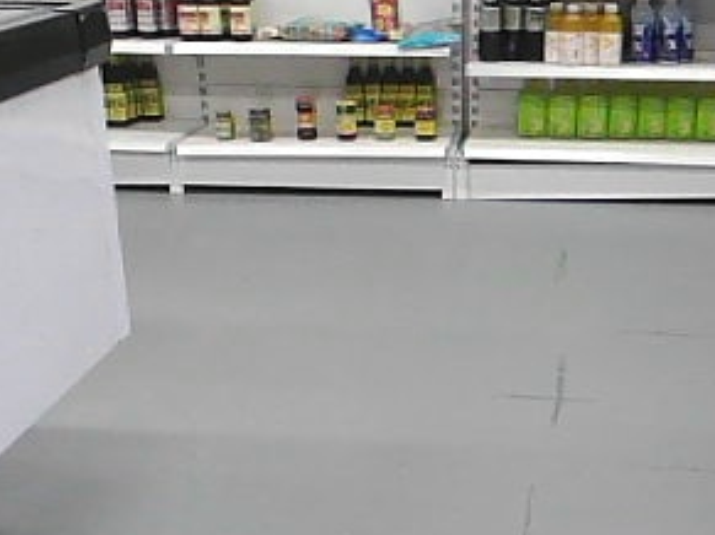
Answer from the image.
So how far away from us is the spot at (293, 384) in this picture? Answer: The spot at (293, 384) sits about 263 cm away.
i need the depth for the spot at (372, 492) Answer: About 215 cm.
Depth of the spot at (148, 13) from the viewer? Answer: Maybe 421 cm.
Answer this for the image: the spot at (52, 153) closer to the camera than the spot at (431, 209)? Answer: yes
